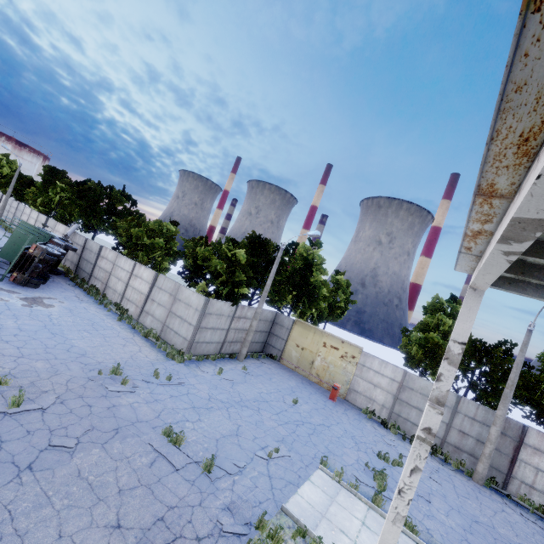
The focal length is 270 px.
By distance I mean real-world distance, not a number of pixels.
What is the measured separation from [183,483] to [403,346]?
22.9 metres

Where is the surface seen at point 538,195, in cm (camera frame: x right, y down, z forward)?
(221, -64, 226)

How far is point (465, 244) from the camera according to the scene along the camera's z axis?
4934mm

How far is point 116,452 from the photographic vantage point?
25.4 ft

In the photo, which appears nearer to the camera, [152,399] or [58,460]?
[58,460]

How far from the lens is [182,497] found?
7.13 meters

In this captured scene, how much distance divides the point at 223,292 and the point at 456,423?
16.1m

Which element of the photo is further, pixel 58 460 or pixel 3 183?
pixel 3 183

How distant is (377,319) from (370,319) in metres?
2.33

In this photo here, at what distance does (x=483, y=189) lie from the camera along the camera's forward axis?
124 inches

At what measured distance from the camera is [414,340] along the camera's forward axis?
30.3m

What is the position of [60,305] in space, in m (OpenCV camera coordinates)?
(-13.20, 2.10, 17.00)

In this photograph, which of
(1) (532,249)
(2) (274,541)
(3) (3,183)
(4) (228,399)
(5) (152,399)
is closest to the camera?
(1) (532,249)

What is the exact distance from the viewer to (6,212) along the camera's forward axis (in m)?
40.4

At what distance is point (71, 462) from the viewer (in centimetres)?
694

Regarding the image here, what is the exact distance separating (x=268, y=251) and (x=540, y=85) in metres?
20.3

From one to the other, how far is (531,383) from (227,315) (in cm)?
1964

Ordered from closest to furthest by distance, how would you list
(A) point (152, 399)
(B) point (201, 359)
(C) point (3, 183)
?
(A) point (152, 399), (B) point (201, 359), (C) point (3, 183)

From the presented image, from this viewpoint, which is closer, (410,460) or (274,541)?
(410,460)

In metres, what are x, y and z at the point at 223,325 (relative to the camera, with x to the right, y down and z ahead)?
(-3.29, 3.64, 18.33)

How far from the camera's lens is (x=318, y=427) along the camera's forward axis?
45.4 feet

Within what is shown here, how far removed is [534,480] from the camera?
14.0 m

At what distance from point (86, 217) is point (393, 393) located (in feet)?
119
